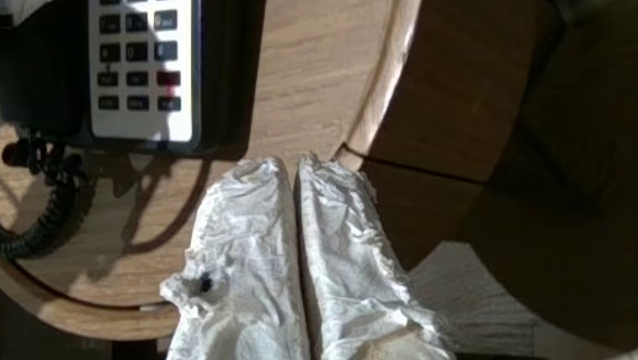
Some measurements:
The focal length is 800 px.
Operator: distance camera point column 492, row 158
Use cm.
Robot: I'd say 47.9 centimetres.
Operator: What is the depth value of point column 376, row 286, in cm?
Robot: Approximately 10.0 centimetres.
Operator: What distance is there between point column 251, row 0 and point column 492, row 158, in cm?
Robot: Roughly 17.2 centimetres.
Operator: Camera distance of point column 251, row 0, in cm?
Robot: I'd estimate 40.6 centimetres.
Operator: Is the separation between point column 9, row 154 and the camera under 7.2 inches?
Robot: no
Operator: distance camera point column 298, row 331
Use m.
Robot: Depth: 0.092 metres.
